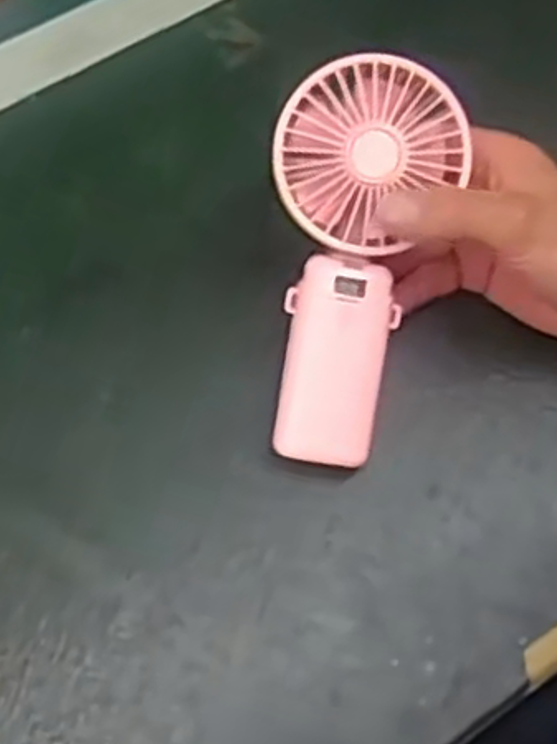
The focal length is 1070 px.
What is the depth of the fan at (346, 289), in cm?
49.0
